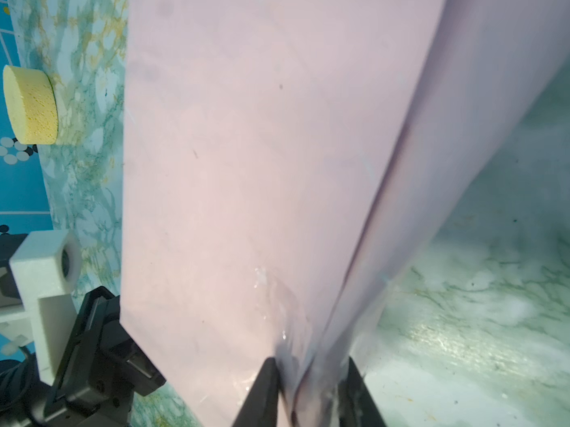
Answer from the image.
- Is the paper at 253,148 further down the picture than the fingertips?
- no
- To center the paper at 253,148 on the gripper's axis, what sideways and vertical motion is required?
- 1.5 cm to the left; 6.8 cm up
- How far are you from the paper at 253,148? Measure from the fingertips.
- 7.2 cm
